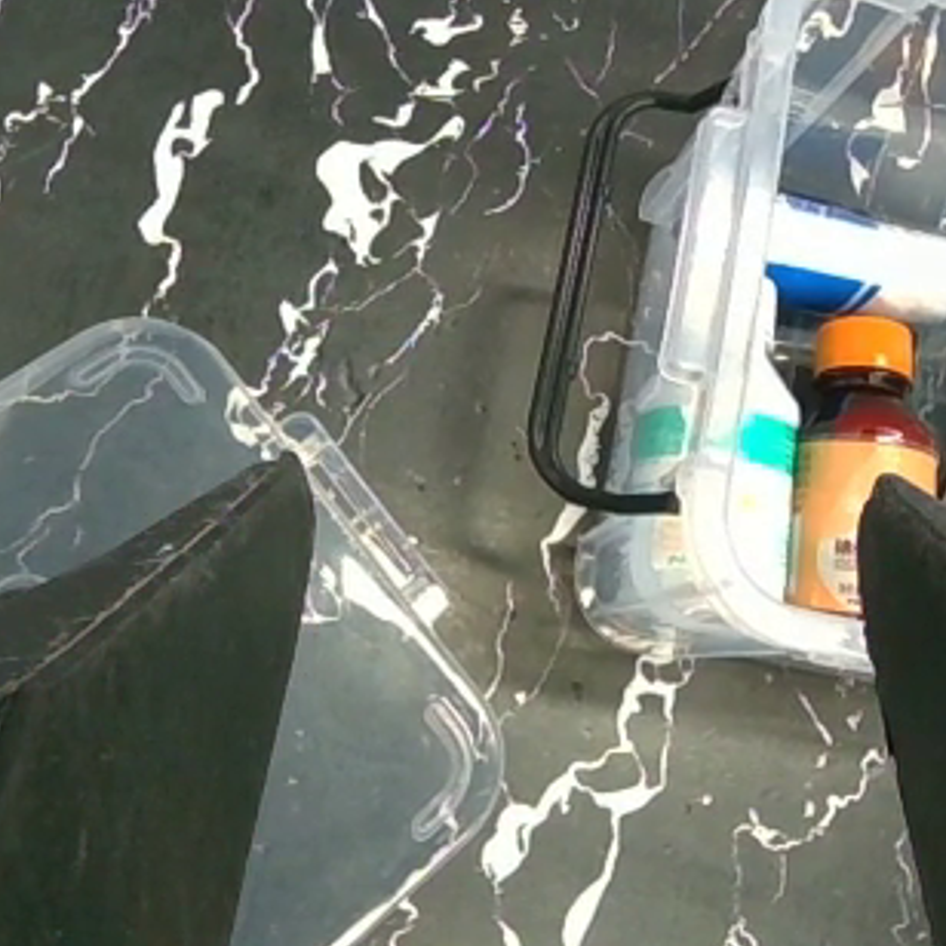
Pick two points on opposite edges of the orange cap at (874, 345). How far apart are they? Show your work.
Physical size ≈ 2.8 cm
Edges: (818, 344), (913, 347)
Apparent size = √((913 - 818)² + (347 - 344)²) = 95 px
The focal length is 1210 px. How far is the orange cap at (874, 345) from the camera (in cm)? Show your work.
Depth = focal length × physical size / apparent size = 1210 × 2.8 / 95 = 35.7 cm
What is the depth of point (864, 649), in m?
0.239
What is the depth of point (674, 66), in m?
0.407
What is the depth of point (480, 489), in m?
0.351
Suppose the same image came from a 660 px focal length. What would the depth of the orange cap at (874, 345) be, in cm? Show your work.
Depth = focal length × physical size / apparent size = 660 × 2.8 / 95 = 19.5 cm
